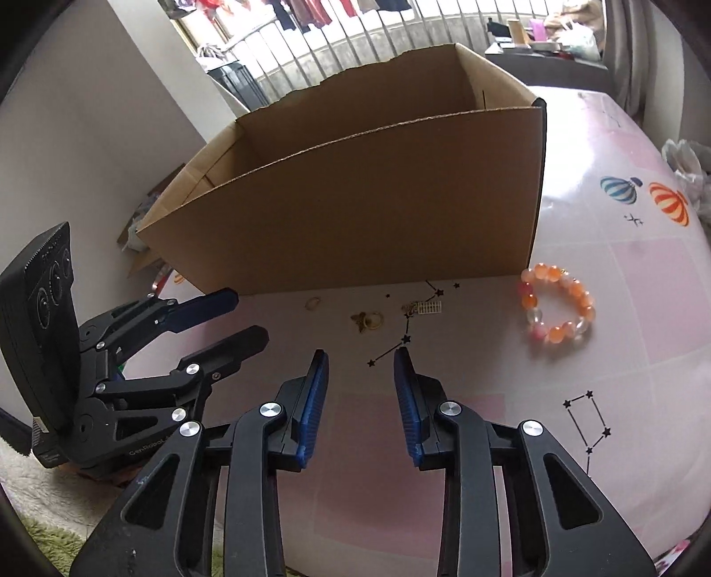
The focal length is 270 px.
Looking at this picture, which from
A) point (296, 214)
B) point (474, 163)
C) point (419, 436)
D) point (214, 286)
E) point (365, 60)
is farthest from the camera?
point (365, 60)

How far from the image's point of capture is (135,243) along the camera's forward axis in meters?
0.819

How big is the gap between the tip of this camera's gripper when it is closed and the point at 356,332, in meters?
0.046

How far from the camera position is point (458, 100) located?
22.6 centimetres

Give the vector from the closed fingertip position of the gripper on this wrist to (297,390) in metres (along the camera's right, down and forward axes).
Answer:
(-0.024, -0.002, -0.039)

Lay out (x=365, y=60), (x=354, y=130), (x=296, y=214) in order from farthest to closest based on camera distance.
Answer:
1. (x=365, y=60)
2. (x=354, y=130)
3. (x=296, y=214)

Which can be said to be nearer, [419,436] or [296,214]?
[419,436]

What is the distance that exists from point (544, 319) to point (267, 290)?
20.5 cm

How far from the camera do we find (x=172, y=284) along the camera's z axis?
1.074 ft

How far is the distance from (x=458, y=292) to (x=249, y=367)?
159 millimetres

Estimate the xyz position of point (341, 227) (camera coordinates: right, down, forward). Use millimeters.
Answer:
(-12, -34, 139)

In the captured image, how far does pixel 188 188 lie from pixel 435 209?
249 mm

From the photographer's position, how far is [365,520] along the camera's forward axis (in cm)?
10.7

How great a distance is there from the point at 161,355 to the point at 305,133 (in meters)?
0.319

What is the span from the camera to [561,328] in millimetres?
120

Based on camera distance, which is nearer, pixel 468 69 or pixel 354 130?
pixel 468 69

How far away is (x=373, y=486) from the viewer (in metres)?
0.117

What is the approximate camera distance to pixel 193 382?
10.4 centimetres

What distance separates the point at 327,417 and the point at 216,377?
0.069 meters

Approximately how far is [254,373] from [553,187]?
0.283 m

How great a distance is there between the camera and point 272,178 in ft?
0.370

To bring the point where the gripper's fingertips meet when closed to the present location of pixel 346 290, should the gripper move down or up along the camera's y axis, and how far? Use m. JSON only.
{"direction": "up", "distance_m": 0.037}

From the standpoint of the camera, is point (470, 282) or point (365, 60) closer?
point (470, 282)

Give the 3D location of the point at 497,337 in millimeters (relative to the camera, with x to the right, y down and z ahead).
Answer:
(75, 26, 139)

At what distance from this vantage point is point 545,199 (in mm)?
175

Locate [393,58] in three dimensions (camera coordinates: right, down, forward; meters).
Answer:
(0.031, -0.238, 0.202)

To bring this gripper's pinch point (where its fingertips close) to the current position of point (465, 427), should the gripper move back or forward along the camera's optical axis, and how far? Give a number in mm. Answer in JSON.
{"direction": "back", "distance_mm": 61}
